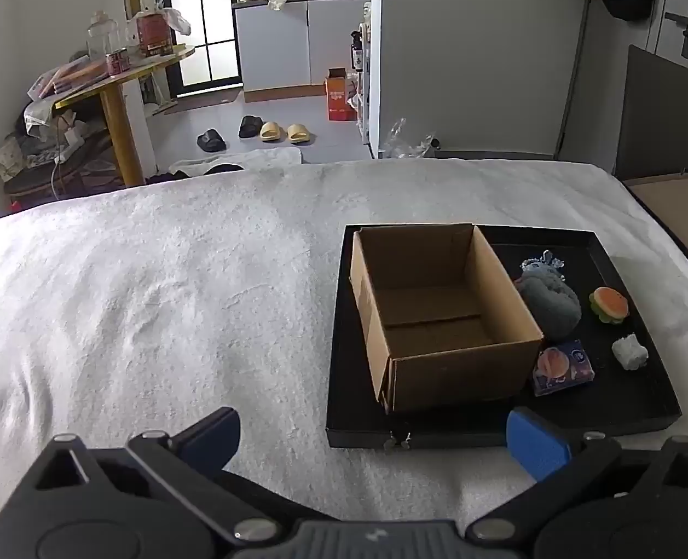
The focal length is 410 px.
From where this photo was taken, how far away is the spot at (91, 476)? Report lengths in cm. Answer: 6.5 centimeters
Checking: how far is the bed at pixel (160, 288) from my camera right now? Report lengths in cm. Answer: 56.2 centimeters
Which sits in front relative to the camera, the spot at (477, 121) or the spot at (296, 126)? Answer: The spot at (477, 121)
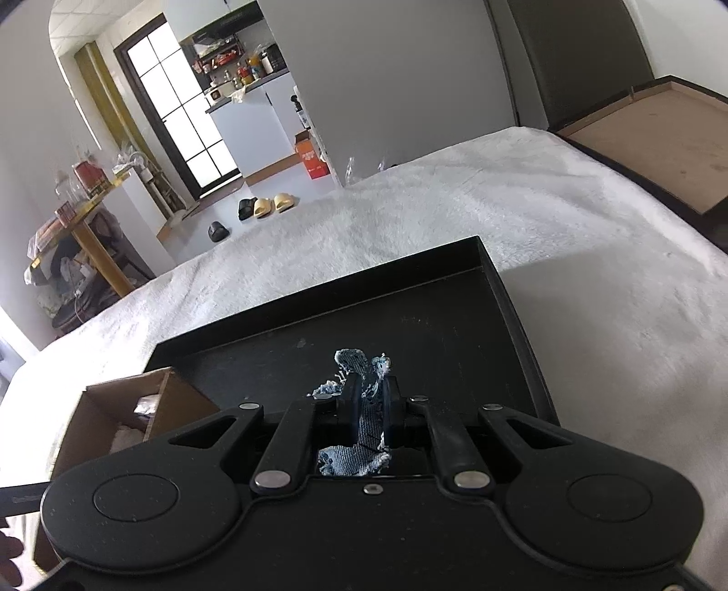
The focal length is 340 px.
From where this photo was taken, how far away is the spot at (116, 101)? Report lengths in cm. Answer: 196.2 centimeters
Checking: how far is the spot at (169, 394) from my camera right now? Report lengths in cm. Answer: 18.6 centimeters
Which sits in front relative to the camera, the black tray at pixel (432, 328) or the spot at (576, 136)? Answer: The black tray at pixel (432, 328)
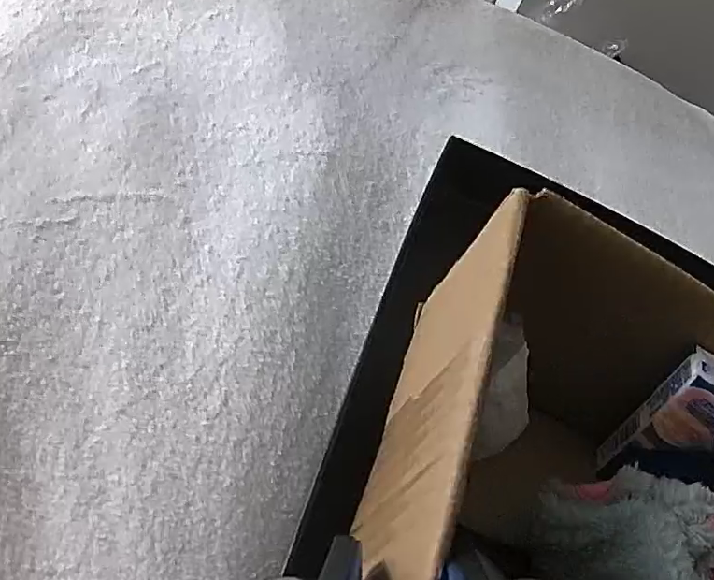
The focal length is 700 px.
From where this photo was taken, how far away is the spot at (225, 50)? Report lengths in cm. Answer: 40.3 centimeters
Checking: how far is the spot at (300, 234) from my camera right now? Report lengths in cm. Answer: 31.2 centimeters
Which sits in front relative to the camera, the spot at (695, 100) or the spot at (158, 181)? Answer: The spot at (158, 181)
